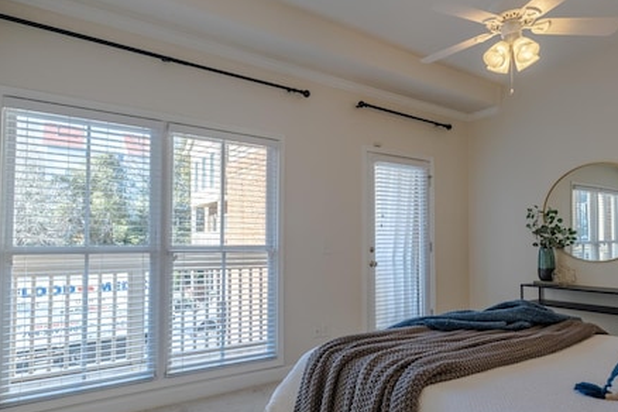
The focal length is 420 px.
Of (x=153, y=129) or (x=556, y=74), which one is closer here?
(x=153, y=129)

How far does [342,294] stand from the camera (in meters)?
3.94

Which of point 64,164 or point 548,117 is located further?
point 548,117

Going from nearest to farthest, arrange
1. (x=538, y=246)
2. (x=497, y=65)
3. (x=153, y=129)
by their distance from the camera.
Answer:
(x=497, y=65), (x=153, y=129), (x=538, y=246)

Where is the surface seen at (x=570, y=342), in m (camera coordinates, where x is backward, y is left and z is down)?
(-2.06, -1.31, 0.69)

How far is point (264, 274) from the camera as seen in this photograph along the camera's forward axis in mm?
3535

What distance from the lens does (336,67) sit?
3.84 m

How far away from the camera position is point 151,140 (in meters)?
3.09

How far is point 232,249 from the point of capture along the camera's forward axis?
133 inches

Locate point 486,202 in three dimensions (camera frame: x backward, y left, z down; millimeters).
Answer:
(-4915, -2067, -29)

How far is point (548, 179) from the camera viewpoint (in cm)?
438

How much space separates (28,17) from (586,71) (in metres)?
4.66

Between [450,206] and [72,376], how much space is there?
4041 millimetres

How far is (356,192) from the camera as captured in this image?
4.14 metres

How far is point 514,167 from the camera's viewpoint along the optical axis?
4.67m

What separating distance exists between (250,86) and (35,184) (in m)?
1.76

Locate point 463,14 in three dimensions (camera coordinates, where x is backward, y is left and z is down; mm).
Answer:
(-2350, -838, -1029)

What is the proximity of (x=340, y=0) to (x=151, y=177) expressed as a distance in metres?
1.92

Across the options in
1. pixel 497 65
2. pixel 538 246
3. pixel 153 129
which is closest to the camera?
pixel 497 65

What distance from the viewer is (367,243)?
13.6ft

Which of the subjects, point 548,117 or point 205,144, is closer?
point 205,144

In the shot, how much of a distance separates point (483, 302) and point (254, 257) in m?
2.88

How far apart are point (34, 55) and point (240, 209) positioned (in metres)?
1.69
